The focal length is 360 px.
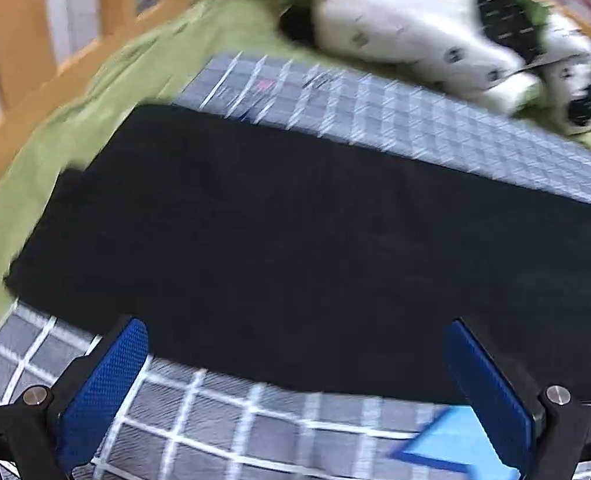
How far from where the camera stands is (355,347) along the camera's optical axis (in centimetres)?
25.5

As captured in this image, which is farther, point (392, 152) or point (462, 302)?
point (392, 152)

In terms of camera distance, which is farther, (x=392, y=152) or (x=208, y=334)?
(x=392, y=152)

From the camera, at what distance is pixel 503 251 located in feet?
1.137

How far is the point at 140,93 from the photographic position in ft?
1.504

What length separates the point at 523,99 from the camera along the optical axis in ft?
1.719

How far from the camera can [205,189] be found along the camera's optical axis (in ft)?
1.113

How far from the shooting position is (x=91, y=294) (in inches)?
9.61

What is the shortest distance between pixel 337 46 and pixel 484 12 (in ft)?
0.937

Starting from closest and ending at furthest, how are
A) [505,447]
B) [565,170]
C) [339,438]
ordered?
[505,447] < [339,438] < [565,170]

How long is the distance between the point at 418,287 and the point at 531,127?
0.489 meters

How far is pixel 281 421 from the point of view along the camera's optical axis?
0.221m

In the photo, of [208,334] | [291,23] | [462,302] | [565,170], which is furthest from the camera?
[291,23]

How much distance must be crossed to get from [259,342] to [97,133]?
0.336 m

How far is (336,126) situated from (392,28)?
0.228 metres

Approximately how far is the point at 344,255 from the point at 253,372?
126 mm

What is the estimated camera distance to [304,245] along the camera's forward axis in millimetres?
306

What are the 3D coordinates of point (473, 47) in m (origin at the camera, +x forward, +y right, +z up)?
(0.485, 0.301, 0.319)

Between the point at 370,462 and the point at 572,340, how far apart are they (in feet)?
0.751

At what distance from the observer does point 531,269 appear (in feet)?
1.089

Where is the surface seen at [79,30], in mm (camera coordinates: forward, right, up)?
(407, -335, 315)

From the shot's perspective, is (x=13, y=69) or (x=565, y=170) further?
(x=565, y=170)

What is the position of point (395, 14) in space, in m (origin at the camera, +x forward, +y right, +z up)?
(0.491, 0.168, 0.371)
